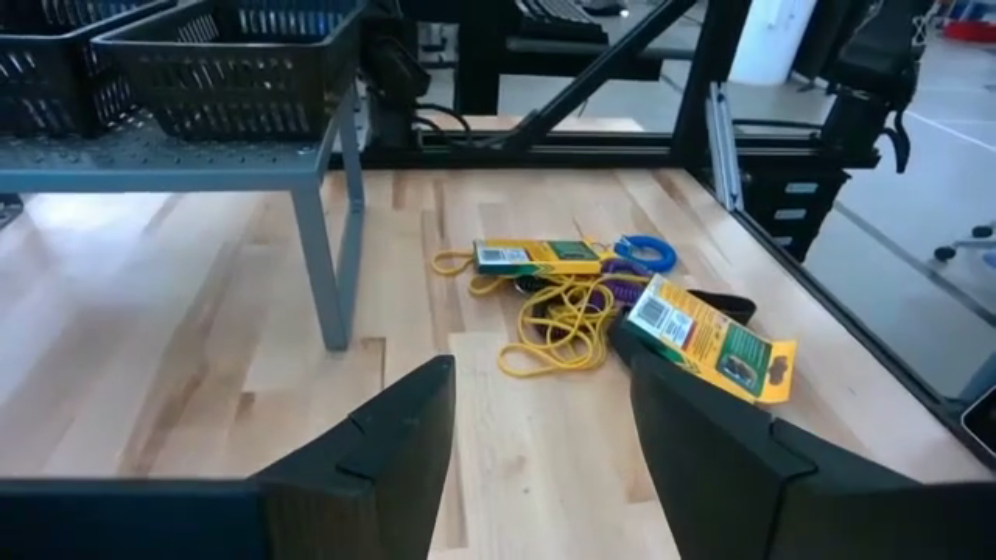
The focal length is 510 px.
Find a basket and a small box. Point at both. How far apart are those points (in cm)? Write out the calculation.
Basket: at (67, 98), depth ≈ 25.4 cm
Small box: at (744, 363), depth ≈ 33.8 cm
Difference across the image ≈ 41.2 cm
Depth difference = 33.8 - 25.4 = 8.4 cm
Total distance = sqrt(difference across the image^2 + depth difference^2) = sqrt(41.2^2 + 8.4^2) = 42.0 cm
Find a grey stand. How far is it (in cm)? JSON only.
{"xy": [133, 161], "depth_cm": 25.7}
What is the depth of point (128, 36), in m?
0.254
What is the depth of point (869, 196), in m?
2.504
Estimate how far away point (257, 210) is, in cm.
48.3
